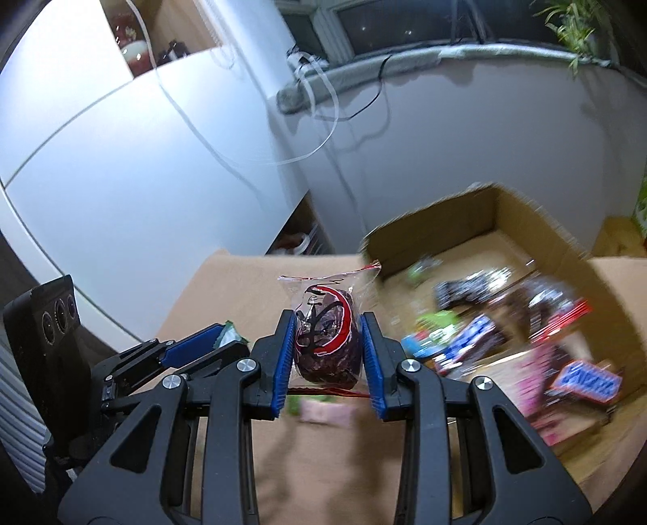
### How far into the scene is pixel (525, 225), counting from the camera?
0.18 metres

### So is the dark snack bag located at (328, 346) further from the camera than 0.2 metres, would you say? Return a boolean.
false

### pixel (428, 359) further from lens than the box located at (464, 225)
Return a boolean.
false

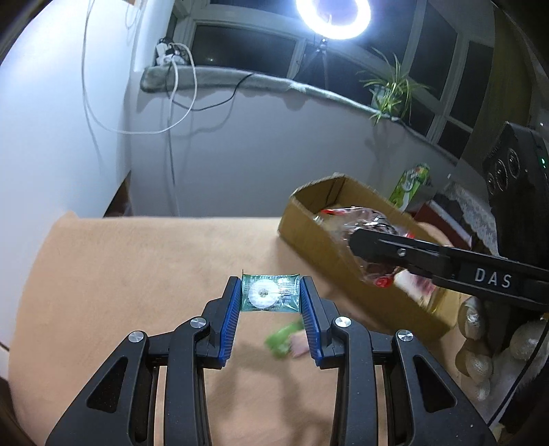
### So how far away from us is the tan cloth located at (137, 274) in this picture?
0.19 metres

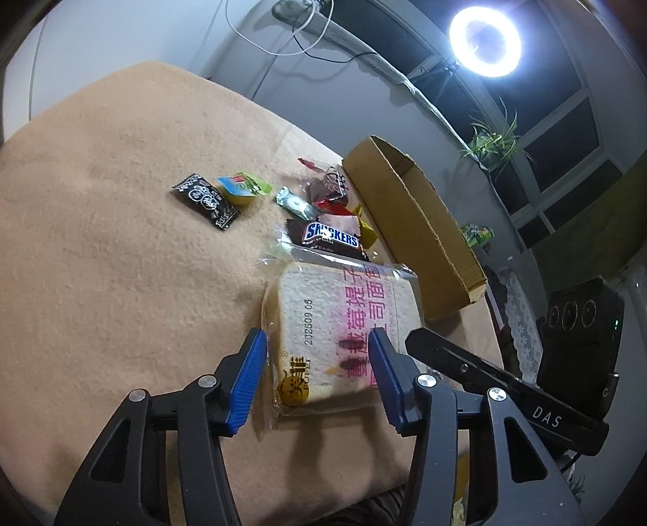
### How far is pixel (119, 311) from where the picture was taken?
0.10 metres

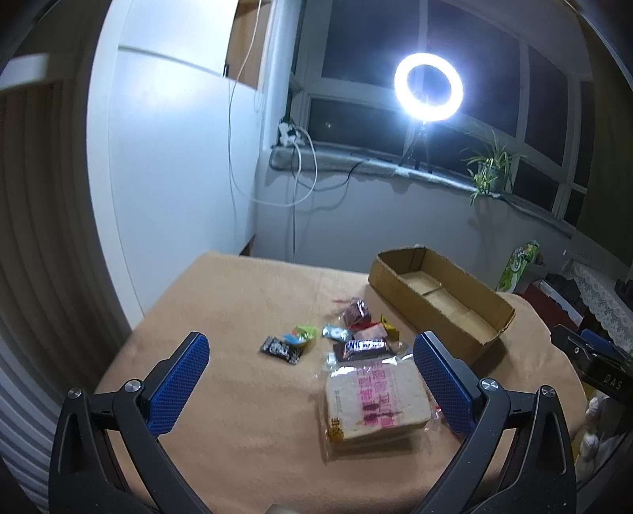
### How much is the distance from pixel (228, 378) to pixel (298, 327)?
0.12 metres

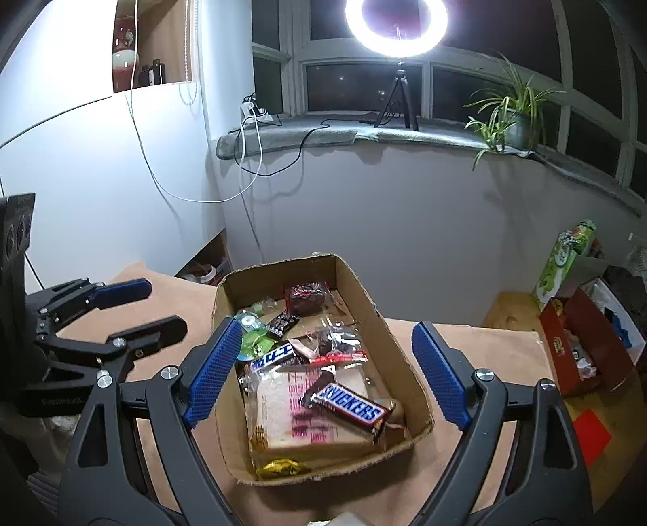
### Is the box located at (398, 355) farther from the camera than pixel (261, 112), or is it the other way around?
pixel (261, 112)

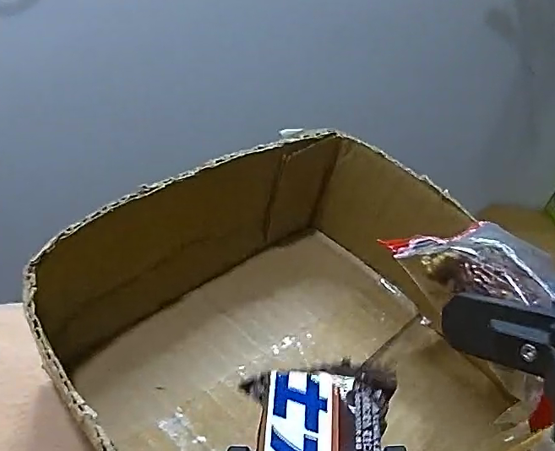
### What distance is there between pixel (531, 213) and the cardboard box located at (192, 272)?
0.80 metres

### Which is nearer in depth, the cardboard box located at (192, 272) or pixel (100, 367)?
pixel (100, 367)

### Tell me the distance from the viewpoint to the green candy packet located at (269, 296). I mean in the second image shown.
0.12 metres

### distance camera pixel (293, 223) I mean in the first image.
0.84 metres

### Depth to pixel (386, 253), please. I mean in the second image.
0.12 metres

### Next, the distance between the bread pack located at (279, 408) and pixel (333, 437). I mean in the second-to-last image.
0.05 metres

